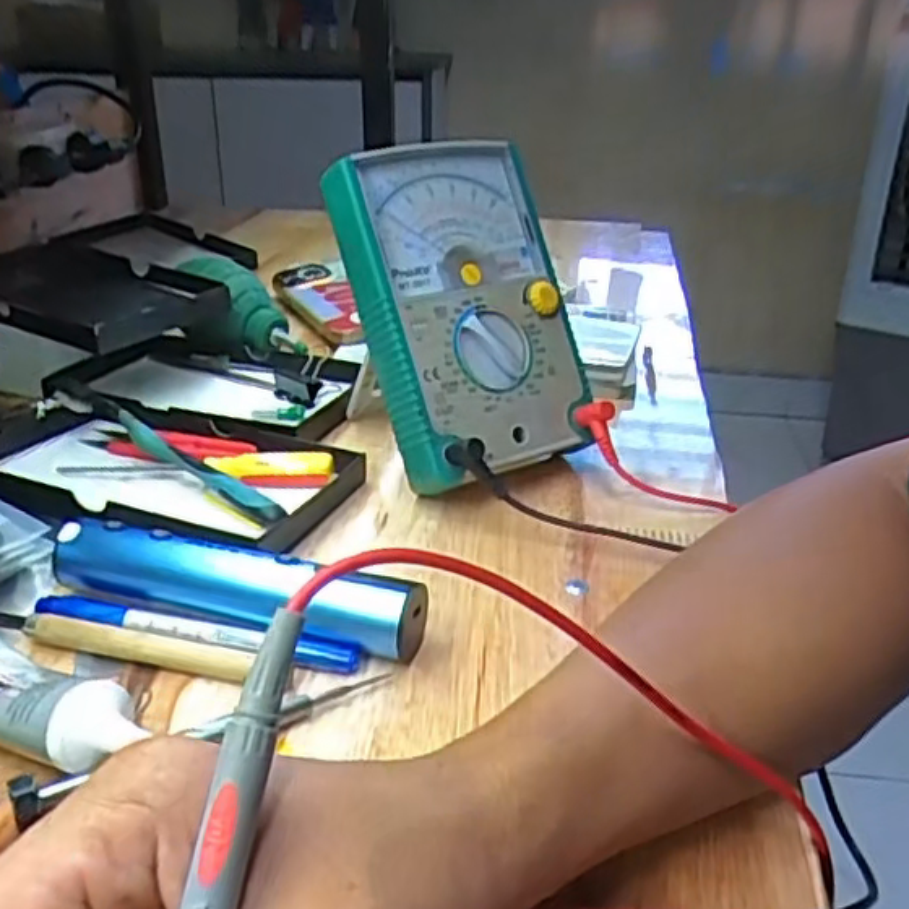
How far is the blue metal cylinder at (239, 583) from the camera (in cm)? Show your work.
Edge pixels: (54, 551), (424, 626)
Physical size across the line of sight ≈ 14.9 cm
Size in pixels = √((424 − 54)² + (626 − 551)²) = 378 px
Focal length ≈ 930 px
Depth = focal length × physical size ÷ size in pixels = 930 × 14.9 ÷ 378 = 36.7 cm
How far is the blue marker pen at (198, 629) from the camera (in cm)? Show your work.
Edge pixels: (38, 598), (362, 664)
Physical size across the line of sight ≈ 12.7 cm
Size in pixels = √((362 − 38)² + (664 − 598)²) = 331 px
Depth = focal length × physical size ÷ size in pixels = 930 × 12.7 ÷ 331 = 35.7 cm
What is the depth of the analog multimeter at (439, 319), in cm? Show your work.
Edge pixels: (412, 145), (510, 470)
Physical size across the line of sight ≈ 17.2 cm
Size in pixels = √((510 − 412)² + (470 − 145)²) = 339 px
Depth = focal length × physical size ÷ size in pixels = 930 × 17.2 ÷ 339 = 47.2 cm
